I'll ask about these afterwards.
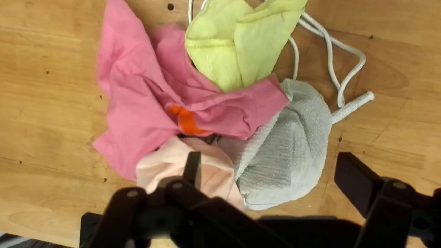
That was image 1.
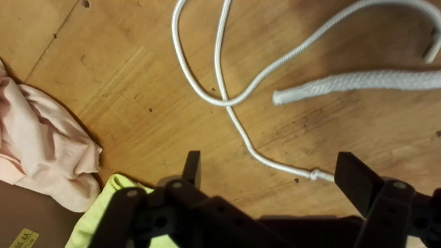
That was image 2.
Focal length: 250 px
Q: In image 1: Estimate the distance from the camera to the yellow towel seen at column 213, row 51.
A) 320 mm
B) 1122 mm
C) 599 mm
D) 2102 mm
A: A
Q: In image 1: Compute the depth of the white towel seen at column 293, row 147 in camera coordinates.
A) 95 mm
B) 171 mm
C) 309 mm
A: C
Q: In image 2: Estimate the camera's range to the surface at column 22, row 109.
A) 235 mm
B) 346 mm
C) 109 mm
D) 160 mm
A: B
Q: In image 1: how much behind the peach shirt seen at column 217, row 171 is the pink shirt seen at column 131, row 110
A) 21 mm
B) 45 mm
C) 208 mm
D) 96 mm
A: B
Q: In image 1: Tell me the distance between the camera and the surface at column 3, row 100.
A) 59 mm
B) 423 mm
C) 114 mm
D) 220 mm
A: B
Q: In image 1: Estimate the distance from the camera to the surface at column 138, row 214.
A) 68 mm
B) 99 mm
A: B
